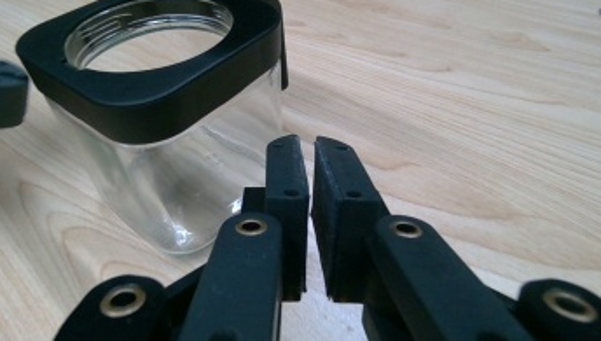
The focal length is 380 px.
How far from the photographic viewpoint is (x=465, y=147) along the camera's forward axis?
202mm

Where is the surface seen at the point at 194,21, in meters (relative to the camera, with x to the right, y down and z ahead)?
(-0.044, -0.062, 0.152)

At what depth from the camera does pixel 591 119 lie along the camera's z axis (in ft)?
0.716

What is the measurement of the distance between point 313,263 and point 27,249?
0.404 ft

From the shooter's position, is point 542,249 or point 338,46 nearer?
point 542,249

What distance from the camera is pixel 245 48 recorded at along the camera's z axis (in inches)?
4.62

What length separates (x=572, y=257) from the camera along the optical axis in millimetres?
160

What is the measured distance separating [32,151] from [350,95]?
0.605 ft

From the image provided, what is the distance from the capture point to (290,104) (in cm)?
22.5

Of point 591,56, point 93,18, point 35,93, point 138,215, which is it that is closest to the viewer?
point 93,18

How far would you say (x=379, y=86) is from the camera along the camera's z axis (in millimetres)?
238

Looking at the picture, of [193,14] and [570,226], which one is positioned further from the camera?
[570,226]

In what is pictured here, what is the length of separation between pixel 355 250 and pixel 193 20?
12.2cm

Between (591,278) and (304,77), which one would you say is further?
(304,77)

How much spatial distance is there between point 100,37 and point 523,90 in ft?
0.768

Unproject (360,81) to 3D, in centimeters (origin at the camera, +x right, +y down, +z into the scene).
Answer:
(3.8, -5.7, 24.1)

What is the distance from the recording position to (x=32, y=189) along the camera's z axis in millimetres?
176

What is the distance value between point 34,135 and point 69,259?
0.095 meters

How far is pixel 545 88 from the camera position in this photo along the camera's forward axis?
238mm

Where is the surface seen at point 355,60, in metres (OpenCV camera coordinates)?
(0.037, -0.076, 0.259)

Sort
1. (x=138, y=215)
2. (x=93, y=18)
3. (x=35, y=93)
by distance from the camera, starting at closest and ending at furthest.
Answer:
(x=93, y=18) → (x=138, y=215) → (x=35, y=93)

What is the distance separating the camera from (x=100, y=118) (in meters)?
0.102

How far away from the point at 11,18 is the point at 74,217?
0.259m
